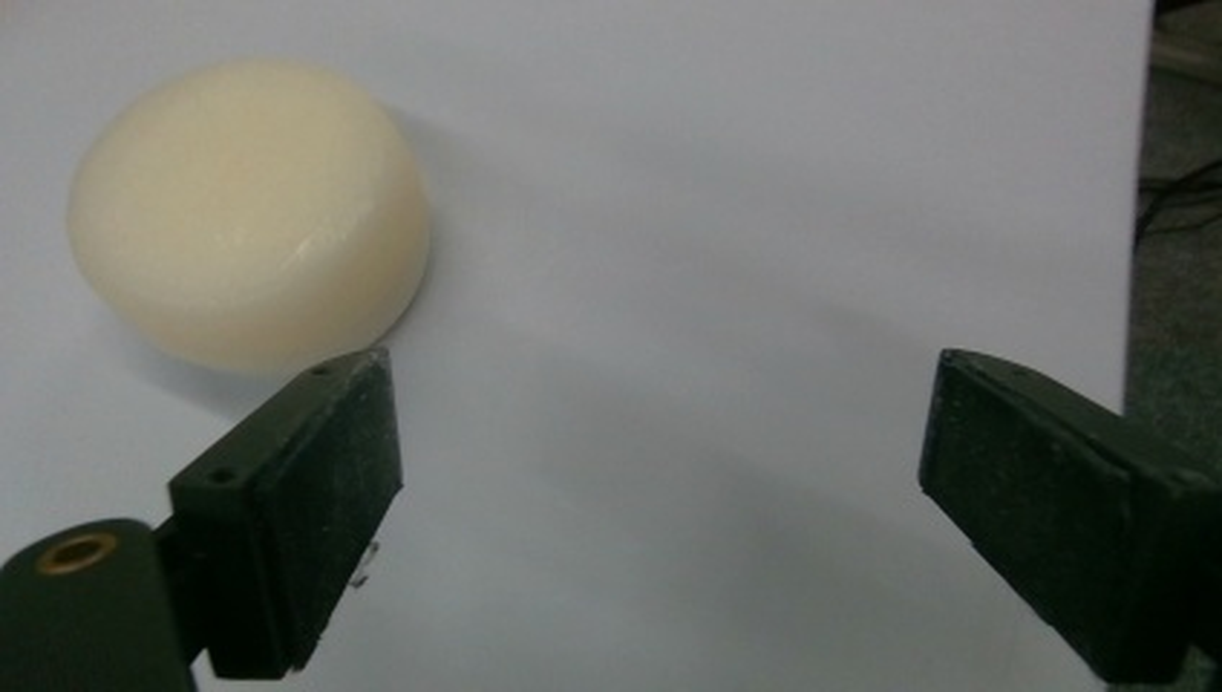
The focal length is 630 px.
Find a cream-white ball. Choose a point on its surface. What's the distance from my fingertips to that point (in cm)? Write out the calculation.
Where the fingertips would meet: pixel (659, 382), depth: about 11.2 cm
Cream-white ball: pixel (249, 209), depth: about 11.6 cm
Forward = object depth - fingertip depth = 11.6 - 11.2 = 0.4 cm
Right of the fingertips: about -7.6 cm
Down from the fingertips: about -3.2 cm
Straight-line distance = sqrt(forward^2 + right^2 + down^2) = sqrt(0.4^2 + (-7.6)^2 + (-3.2)^2) = 8.3 cm
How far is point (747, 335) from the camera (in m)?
0.146
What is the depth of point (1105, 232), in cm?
15.7
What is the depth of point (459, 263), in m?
0.152
